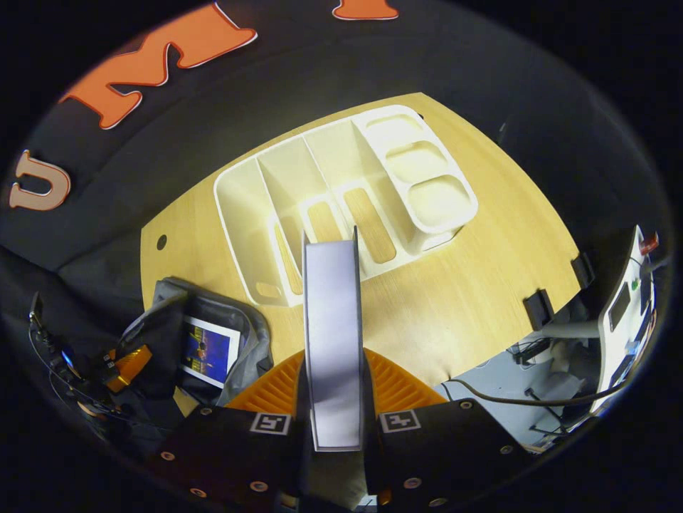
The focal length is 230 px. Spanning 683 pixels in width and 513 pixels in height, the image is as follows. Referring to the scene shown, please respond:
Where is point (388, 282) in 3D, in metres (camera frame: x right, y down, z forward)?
(0.080, 0.049, 0.376)

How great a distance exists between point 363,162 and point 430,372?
1.375 ft

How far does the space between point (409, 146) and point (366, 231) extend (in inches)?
7.52

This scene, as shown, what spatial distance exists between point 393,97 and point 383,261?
0.536m

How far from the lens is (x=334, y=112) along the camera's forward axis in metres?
0.506

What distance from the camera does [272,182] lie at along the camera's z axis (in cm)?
34.9

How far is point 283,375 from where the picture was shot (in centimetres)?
10.7

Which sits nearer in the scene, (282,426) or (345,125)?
(282,426)

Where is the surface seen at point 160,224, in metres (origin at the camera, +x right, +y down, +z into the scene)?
(-0.593, -0.125, 0.572)

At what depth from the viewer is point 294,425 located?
0.059 m

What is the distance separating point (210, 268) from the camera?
476 mm

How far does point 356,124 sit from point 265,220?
280 mm

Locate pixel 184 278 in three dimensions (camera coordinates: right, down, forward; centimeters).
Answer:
(-40.4, 6.4, 48.7)

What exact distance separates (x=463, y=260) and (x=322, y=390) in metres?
0.339

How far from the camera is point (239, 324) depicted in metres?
0.374

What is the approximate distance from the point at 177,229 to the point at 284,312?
17.92 inches

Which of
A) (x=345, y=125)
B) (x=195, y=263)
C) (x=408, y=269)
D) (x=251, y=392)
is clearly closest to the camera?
(x=251, y=392)

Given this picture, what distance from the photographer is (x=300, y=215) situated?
454mm

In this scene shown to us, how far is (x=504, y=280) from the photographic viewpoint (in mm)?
326

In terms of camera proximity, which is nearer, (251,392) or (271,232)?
(251,392)

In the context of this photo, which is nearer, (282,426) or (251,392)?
(282,426)

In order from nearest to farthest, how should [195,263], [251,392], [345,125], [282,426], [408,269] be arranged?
[282,426]
[251,392]
[345,125]
[408,269]
[195,263]

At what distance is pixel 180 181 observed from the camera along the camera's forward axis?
489 mm
